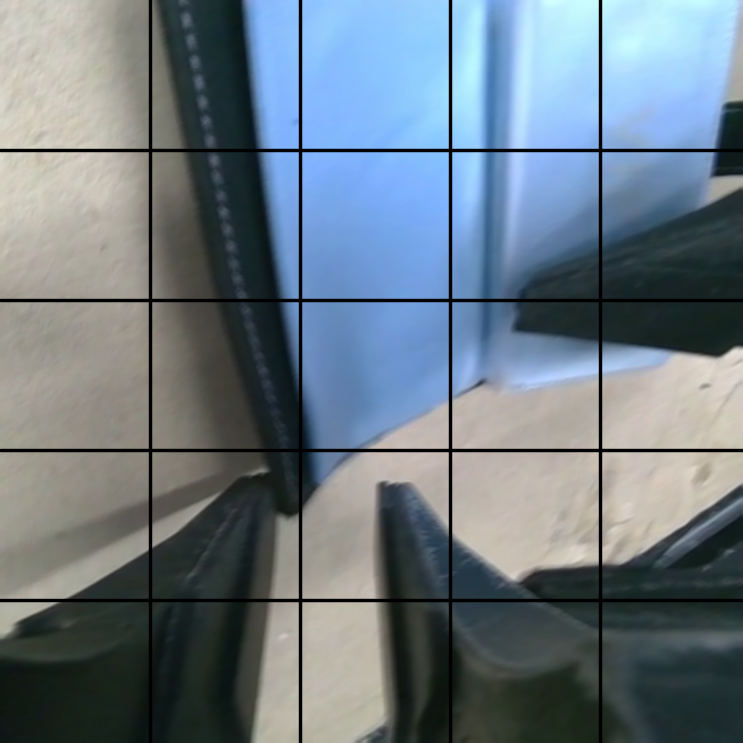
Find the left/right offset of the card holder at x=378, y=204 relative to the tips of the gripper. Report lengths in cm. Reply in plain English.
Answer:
Estimate: 1.1 centimeters to the right.
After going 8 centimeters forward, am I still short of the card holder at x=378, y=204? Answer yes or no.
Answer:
no
